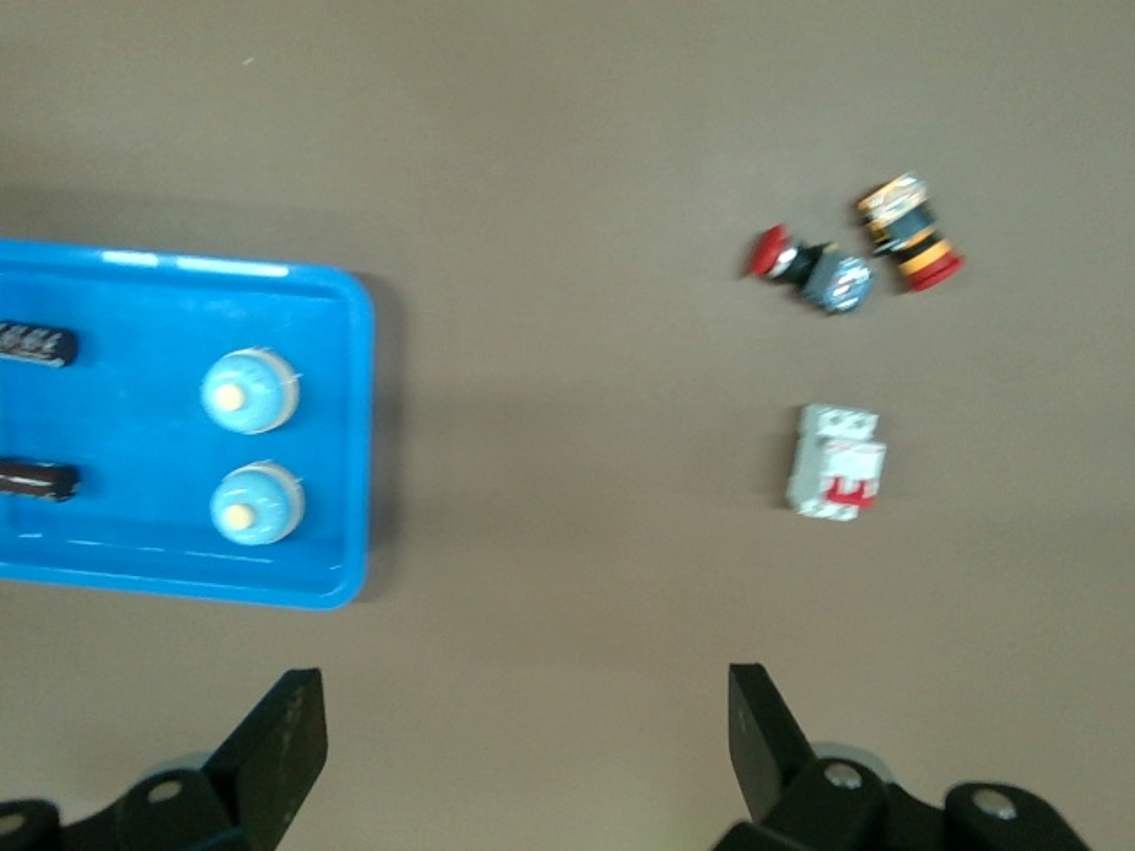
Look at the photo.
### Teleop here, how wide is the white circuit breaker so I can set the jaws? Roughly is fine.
about 6 centimetres

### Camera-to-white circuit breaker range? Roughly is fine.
about 46 centimetres

